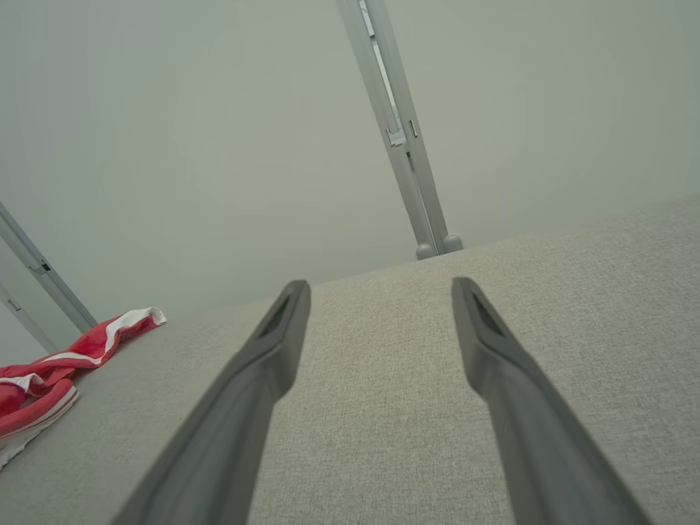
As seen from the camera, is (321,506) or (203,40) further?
(203,40)

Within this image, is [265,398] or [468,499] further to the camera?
[468,499]

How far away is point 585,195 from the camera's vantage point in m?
0.619

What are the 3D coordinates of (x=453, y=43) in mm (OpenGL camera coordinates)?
(164, 348, -555)

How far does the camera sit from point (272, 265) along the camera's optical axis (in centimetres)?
81.2

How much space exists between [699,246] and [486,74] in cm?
40.6

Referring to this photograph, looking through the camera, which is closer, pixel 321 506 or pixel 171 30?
pixel 321 506

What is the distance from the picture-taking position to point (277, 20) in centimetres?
58.8

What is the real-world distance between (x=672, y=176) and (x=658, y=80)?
0.544ft

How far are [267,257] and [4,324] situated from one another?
1.976ft

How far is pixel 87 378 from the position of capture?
0.535 m

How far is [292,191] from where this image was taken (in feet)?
2.372

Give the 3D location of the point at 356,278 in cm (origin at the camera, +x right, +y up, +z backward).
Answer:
(0.9, -2.3, -48.5)

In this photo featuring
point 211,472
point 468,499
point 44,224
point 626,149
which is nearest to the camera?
point 211,472

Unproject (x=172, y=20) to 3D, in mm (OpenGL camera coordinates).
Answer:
(-304, 414, -613)

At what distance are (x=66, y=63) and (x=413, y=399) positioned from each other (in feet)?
2.815

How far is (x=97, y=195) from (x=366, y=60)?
2.120 ft

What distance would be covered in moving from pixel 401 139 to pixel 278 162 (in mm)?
241

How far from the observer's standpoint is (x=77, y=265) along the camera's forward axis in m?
0.905

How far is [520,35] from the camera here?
0.530 m

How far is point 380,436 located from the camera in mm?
249

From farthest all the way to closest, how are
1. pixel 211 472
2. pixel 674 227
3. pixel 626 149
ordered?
pixel 626 149
pixel 674 227
pixel 211 472

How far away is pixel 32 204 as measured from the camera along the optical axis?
843 mm
